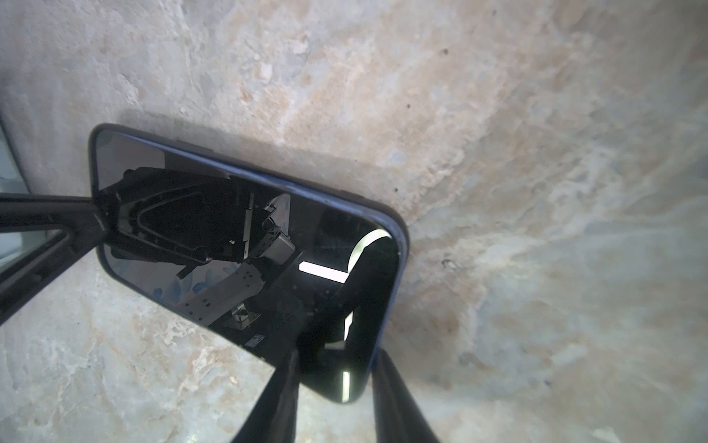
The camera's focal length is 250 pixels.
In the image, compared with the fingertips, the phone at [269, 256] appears higher.
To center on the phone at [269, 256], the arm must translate left.
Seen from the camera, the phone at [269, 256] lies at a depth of 4.0 in.
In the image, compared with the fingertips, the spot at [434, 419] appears lower.
